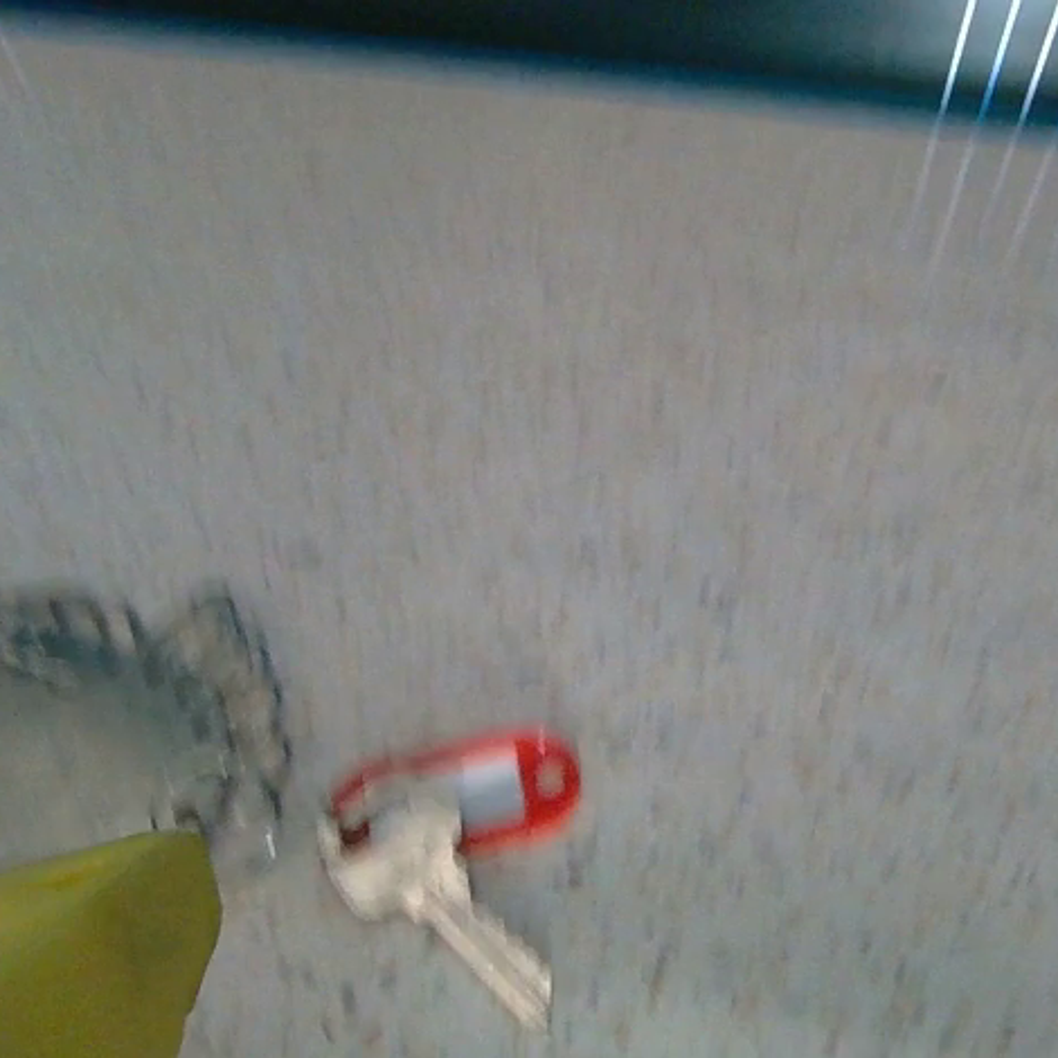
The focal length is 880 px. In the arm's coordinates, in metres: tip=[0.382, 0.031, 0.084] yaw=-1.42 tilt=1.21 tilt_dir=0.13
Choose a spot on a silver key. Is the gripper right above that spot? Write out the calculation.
Silver key: at (410, 872)
Spot straight below the gripper: (629, 1052)
Gap right in the picture ≈ -0.041 m
Gap up in the picture ≈ 0.029 m
Picture right, in the arm's axes = (cos(yaw), sin(yaw)) = (cos(-1.42), sin(-1.42)) = (0.150, -0.989)
Picture up, in the arm's axes = (-sin(yaw), cos(yaw)) = (0.989, 0.150)
Move = gap right × picture right + gap up × picture up = -0.041 × (0.150, -0.989) + 0.029 × (0.989, 0.150) = (0.023, 0.045) m
Goal = tip + move = (0.382, 0.031) + (0.023, 0.045) = (0.405, 0.076) m
Length of the move = √(0.023² + 0.045²) = 0.051 m
Lined up (within 0.02 m)? 0.051 ≥ 0.02, so no
